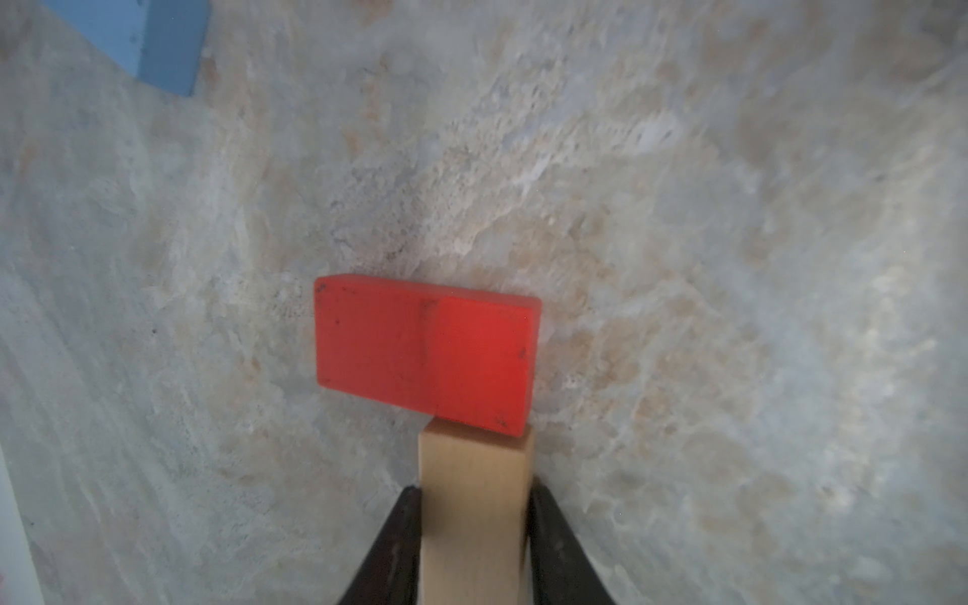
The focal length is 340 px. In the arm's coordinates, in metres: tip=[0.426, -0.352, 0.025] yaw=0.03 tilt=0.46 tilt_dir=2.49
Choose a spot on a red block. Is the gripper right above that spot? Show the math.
Red block: pixel (427, 350)
Where the gripper would land: (477, 498)
Gap right in the picture ≈ -0.010 m
Gap up in the picture ≈ 0.041 m
Picture right, in the arm's axes = (cos(yaw), sin(yaw)) = (cos(0.03), sin(0.03)) = (1.000, 0.030)
Picture up, in the arm's axes = (-sin(yaw), cos(yaw)) = (-0.030, 1.000)
Move = gap right · picture right + gap up · picture up = -0.010 · (1.000, 0.030) + 0.041 · (-0.030, 1.000) = (-0.011, 0.041) m
Goal = tip + move = (0.426, -0.352) + (-0.011, 0.041) = (0.415, -0.311) m
Length of the move = √((-0.011)² + 0.041²) = 0.042 m
Lined up (within 0.02 m)? 0.042 ≥ 0.02, so no
